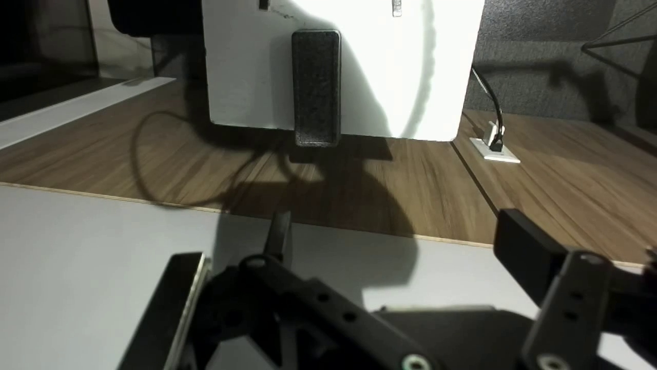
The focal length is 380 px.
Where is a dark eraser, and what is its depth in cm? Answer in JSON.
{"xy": [315, 44], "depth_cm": 40.8}
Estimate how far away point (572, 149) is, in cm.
102.7
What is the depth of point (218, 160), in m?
0.763
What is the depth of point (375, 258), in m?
0.512
